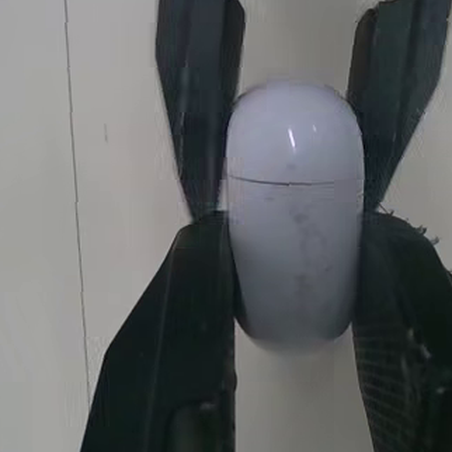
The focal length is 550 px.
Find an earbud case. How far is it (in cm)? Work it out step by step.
Pixel: (294, 215)
Opposite edges: (288, 348), (298, 83)
Apparent span = sqrt((298 - 288)^2 + (348 - 83)^2) = 265 px
Actual span: about 4.1 cm
Distance from the camera = focal length * actual span / apparent span = 550 * 4.1 / 265 = 8.5 cm
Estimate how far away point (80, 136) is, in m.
0.325
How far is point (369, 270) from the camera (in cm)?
8.0
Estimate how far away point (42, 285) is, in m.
0.294
